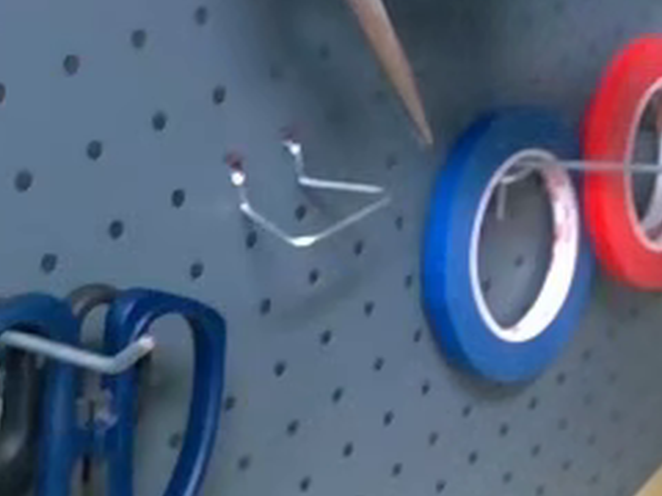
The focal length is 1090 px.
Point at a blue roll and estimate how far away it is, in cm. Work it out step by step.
Pixel: (511, 144)
Edges: (507, 111), (507, 381)
Apparent size = 381 − 111 = 270 px
Actual size ≈ 10.8 cm
Depth = focal length × actual size ÷ apparent size = 1090 × 10.8 ÷ 270 = 43.6 cm
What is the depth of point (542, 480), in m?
0.52
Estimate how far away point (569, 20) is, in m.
0.45
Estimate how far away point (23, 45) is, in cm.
28.5
